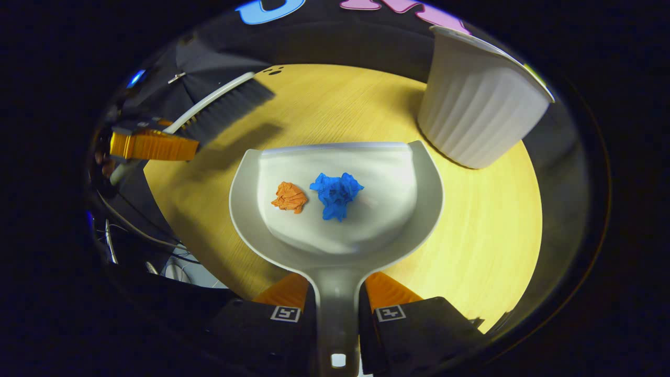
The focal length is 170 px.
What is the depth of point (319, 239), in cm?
15.9
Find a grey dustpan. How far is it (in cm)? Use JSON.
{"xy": [335, 235], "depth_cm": 16.0}
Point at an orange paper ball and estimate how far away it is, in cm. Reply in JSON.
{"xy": [289, 197], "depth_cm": 17.3}
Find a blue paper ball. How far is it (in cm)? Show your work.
Pixel: (335, 194)
Endpoints: (313, 182), (348, 203)
Span in the image = sqrt((348 - 313)^2 + (203 - 182)^2) = 41 px
Real span: about 4.4 cm
Depth = focal length * real span / span in the image = 170 * 4.4 / 41 = 18.2 cm
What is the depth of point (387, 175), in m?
0.179
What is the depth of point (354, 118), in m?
0.251
